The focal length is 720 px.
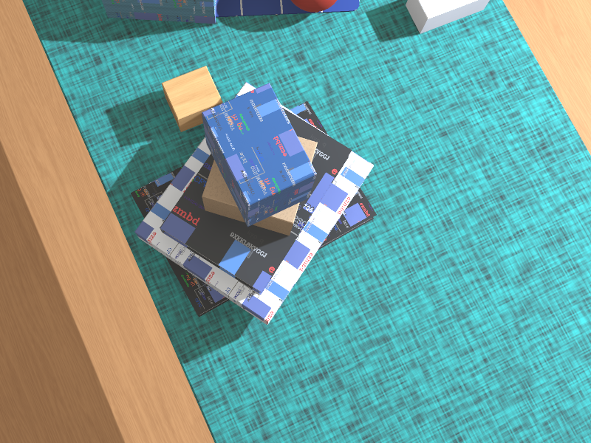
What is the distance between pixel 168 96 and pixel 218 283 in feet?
0.696

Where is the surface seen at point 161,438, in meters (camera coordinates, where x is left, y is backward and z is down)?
(0.252, -1.350, 0.408)

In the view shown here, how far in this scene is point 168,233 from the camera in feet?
2.366

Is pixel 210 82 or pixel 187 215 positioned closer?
pixel 187 215

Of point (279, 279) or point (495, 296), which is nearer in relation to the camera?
point (279, 279)

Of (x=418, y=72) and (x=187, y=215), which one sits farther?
(x=418, y=72)

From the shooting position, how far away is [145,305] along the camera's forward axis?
1.402 m

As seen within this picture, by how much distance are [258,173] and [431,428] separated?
1.168 ft

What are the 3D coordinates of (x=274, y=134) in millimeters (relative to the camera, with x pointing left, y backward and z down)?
(17, -584, -71)

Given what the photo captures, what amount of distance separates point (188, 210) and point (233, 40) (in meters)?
0.240

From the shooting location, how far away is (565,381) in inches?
30.51

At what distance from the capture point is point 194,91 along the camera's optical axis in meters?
0.773

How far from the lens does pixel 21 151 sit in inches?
57.11

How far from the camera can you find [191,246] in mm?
699

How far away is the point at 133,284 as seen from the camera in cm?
140.9

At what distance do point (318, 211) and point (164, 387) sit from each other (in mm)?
763

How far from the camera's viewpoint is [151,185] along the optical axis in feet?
2.526
